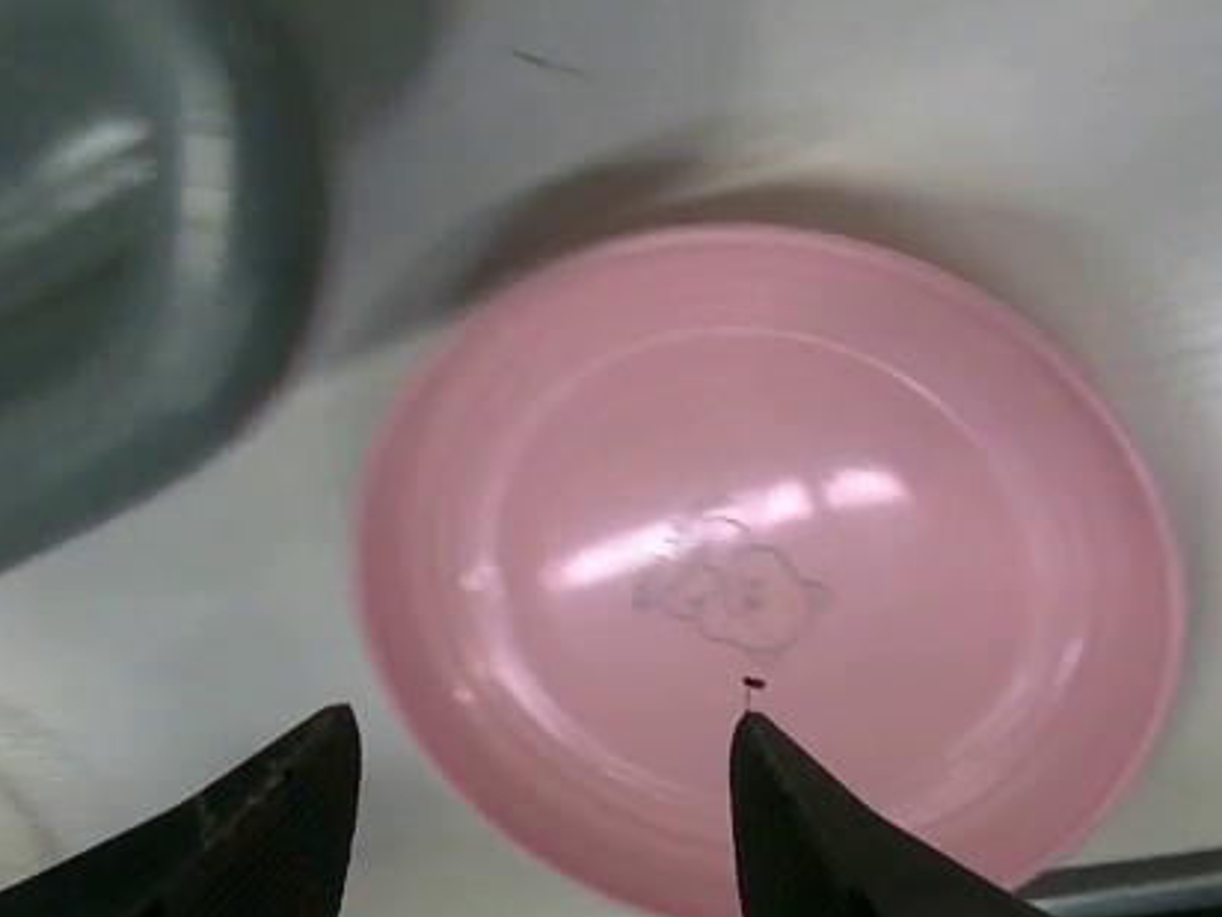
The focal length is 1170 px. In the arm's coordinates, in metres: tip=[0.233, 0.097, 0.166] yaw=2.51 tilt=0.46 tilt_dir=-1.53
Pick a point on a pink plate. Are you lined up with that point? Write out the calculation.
Pink plate: pixel (716, 458)
Going straight down, the gripper lands at: (747, 375)
Gap right in the picture ≈ -0.007 m
Gap up in the picture ≈ -0.024 m
Picture right, in the arm's axes = (cos(yaw), sin(yaw)) = (cos(2.51), sin(2.51)) = (-0.807, 0.590)
Picture up, in the arm's axes = (-sin(yaw), cos(yaw)) = (-0.590, -0.807)
Move = gap right × picture right + gap up × picture up = -0.007 × (-0.807, 0.590) + (-0.024) × (-0.590, -0.807) = (0.020, 0.015) m
Target = tip + move = (0.233, 0.097) + (0.020, 0.015) = (0.253, 0.112) m
Distance to move = √(0.020² + 0.015²) = 0.025 m
Lined up (within 0.02 m)? 0.025 ≥ 0.02, so no
